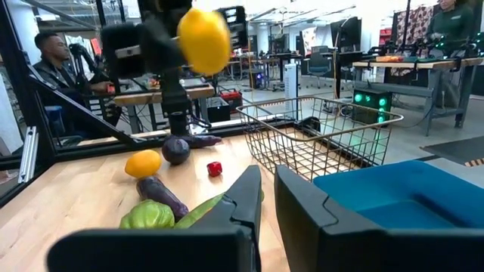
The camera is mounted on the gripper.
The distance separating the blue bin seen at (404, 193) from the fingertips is 0.374 meters.
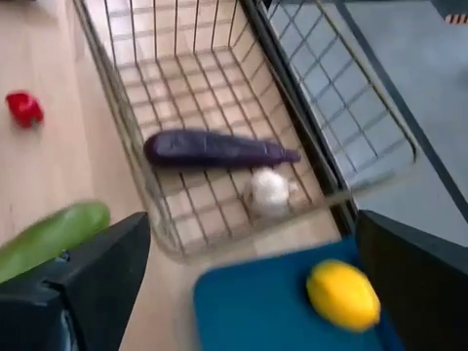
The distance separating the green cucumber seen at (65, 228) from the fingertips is 0.204 meters.
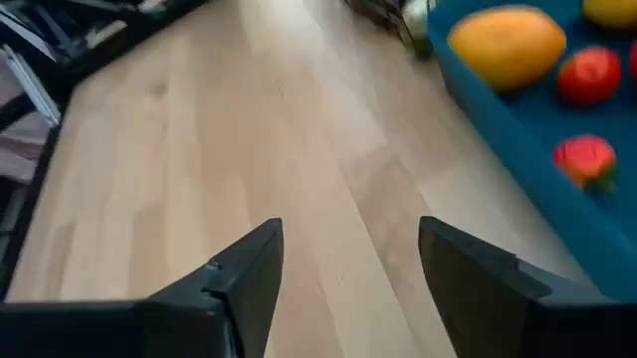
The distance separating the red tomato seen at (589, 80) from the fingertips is 0.210 meters.
